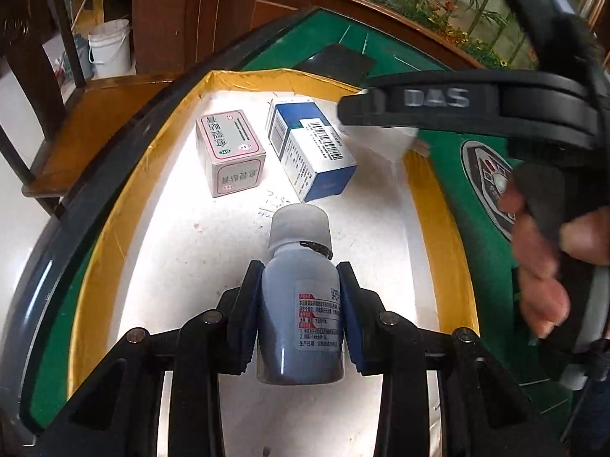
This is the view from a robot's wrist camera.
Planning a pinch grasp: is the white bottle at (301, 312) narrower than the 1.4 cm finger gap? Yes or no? no
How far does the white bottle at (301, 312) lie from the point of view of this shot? ~8.7 cm
